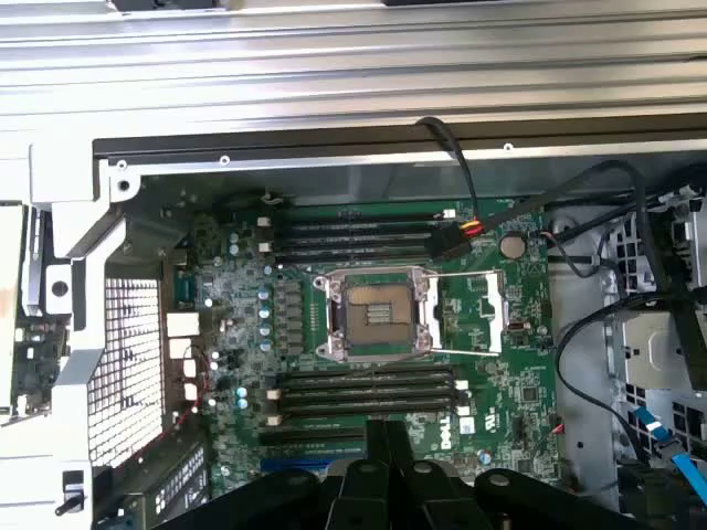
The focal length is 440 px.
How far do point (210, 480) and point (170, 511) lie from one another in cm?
7.8

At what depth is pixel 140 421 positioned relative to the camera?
0.938 feet

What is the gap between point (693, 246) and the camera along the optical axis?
0.924 ft

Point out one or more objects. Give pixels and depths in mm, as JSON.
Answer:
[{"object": "motherboard", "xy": [519, 377], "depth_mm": 356}]

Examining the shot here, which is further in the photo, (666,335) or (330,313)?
(330,313)

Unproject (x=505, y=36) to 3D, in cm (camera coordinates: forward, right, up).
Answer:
(38.3, 13.6, 20.7)

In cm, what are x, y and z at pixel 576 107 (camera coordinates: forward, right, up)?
(37.6, 19.5, 14.2)

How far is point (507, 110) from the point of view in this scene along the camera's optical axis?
378 millimetres

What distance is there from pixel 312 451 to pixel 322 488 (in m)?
0.269

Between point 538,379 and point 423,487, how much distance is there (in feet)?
0.975

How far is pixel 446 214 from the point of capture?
344 millimetres

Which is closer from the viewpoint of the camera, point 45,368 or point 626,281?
point 45,368

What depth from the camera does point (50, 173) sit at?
0.686ft

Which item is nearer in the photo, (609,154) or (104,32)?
(609,154)

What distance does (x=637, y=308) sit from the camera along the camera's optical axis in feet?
0.959

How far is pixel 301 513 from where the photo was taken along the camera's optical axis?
0.095 metres

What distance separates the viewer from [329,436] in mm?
352

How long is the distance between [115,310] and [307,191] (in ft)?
0.506
